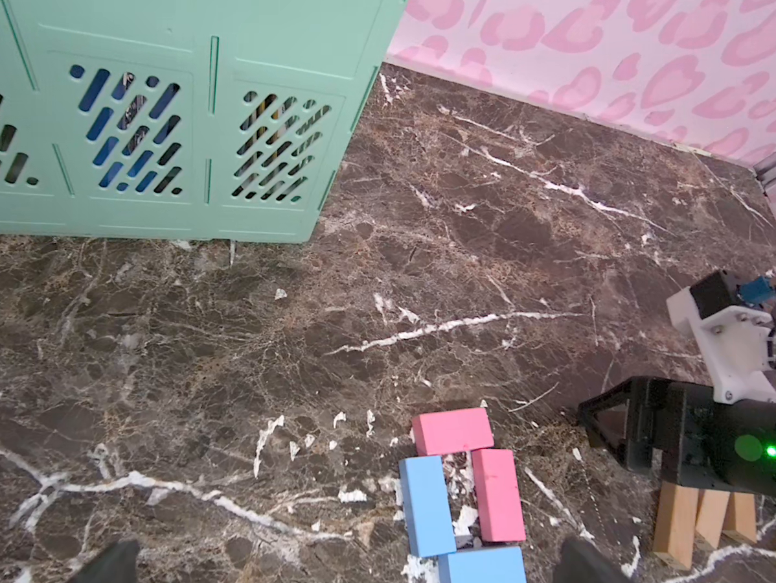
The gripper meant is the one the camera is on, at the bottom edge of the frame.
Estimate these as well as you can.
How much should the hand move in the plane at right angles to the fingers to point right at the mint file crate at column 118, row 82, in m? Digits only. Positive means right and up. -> [-0.112, 0.088]
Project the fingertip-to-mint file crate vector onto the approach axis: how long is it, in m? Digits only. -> 0.176
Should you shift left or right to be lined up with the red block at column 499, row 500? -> right
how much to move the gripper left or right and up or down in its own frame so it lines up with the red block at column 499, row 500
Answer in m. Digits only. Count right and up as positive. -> [0.111, -0.170]
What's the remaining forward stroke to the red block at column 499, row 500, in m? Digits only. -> 0.167
